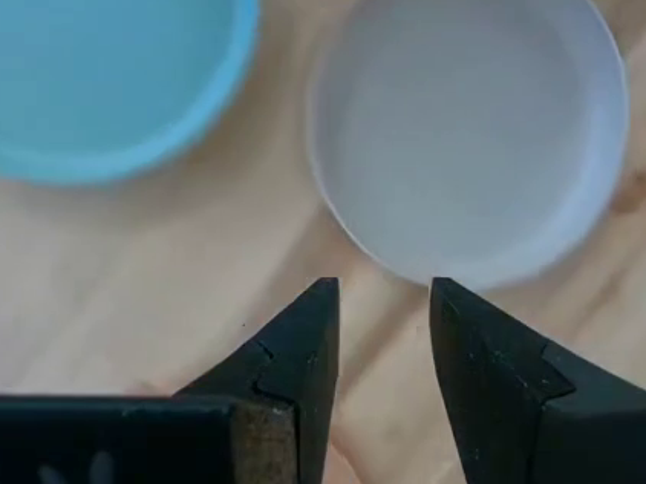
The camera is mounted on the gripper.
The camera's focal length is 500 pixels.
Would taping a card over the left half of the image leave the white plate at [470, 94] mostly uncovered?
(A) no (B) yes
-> B
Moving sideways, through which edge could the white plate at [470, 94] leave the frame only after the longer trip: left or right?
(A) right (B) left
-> B
